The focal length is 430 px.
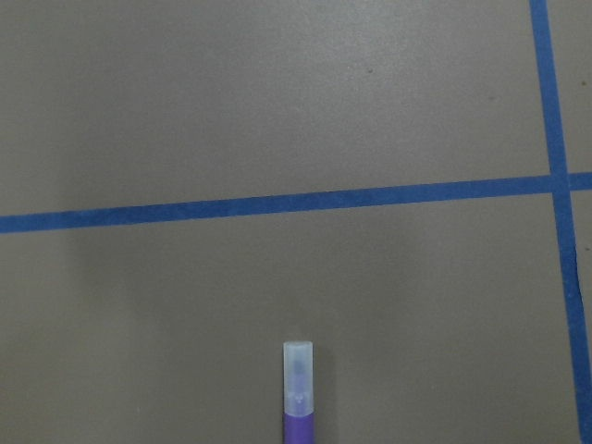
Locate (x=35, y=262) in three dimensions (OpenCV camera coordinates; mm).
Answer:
(-147, 24, 241)

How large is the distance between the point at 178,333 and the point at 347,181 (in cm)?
12.7

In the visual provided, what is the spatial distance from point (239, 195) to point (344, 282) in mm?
77

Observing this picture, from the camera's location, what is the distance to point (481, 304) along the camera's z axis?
237 millimetres

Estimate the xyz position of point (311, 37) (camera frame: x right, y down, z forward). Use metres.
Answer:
(0.009, -0.107, 0.250)

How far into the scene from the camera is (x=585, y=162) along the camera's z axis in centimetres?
24.3

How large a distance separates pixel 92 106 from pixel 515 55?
0.249 metres

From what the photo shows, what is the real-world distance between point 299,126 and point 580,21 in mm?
177

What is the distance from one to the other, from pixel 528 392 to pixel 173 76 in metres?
0.268

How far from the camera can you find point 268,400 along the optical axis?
23.4 centimetres

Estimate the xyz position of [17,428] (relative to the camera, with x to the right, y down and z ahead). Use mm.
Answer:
(-154, 115, 234)

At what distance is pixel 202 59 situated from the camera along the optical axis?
0.819 feet

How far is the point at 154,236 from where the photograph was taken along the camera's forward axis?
242 mm

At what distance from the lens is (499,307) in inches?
9.34

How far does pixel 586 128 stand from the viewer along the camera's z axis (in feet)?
0.803

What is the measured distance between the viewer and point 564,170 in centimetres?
24.3

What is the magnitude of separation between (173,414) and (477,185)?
213mm

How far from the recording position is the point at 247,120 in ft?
0.809
